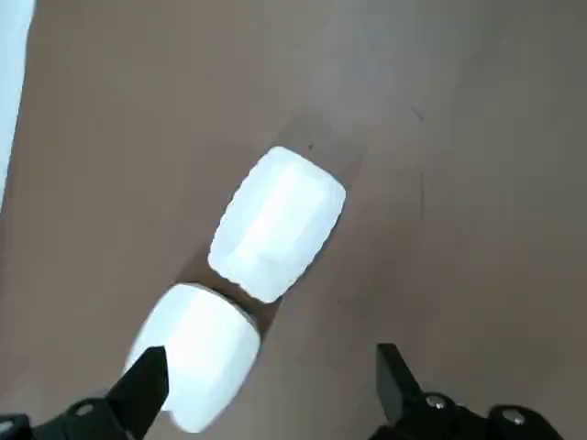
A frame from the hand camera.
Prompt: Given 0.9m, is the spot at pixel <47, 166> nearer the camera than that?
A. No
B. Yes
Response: B

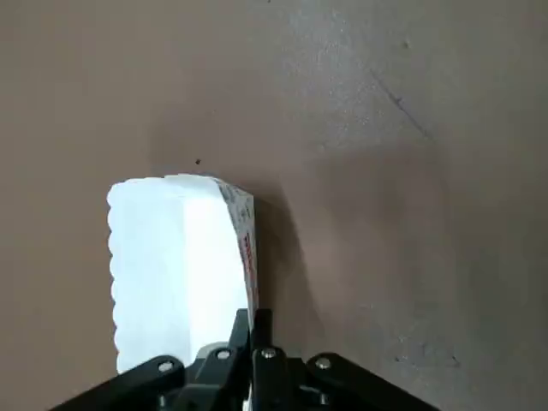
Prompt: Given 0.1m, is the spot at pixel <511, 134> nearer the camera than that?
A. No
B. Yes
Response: A

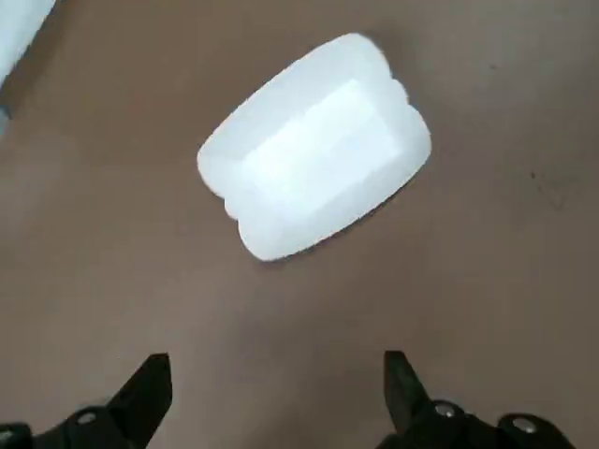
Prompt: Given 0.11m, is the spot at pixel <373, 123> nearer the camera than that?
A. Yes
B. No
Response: B

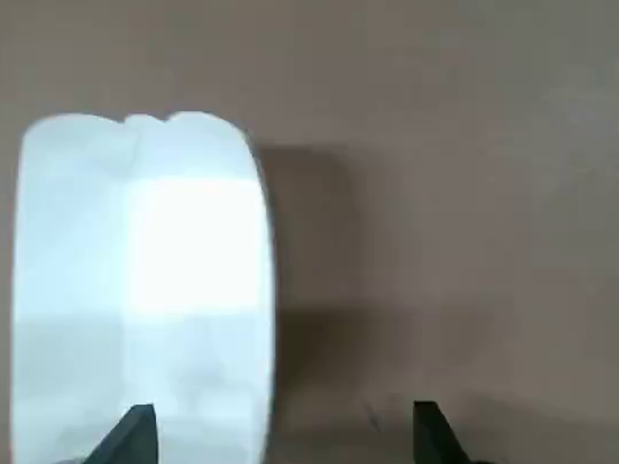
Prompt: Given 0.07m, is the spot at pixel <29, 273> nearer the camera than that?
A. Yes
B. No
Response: B

